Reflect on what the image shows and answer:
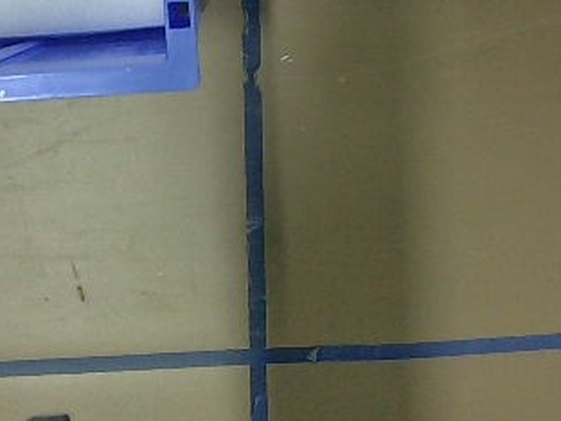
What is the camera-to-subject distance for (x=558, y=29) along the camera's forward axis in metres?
0.462

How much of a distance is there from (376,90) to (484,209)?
0.316ft

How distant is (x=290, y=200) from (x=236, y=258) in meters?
0.047

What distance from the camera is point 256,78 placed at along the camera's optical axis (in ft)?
1.507

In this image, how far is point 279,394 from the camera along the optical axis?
1.701ft

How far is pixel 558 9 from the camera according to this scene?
1.506ft

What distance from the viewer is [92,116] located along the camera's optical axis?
45.9cm

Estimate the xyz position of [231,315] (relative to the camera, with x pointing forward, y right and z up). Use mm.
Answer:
(501, -29, -62)

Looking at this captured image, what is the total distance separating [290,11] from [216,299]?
17.4 centimetres

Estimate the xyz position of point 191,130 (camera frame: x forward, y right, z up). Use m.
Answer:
(0.466, -0.050, 0.045)

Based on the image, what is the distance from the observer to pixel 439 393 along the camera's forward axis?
0.525 meters

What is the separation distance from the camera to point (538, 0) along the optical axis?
1.499 feet

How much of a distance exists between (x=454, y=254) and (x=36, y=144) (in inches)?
9.83

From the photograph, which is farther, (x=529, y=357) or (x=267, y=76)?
(x=529, y=357)

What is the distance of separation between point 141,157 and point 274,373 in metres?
0.155

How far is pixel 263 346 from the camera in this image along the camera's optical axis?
1.667ft

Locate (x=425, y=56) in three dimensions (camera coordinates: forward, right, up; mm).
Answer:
(462, 81, 86)

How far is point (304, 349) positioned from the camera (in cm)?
51.1

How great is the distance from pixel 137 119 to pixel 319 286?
145 millimetres
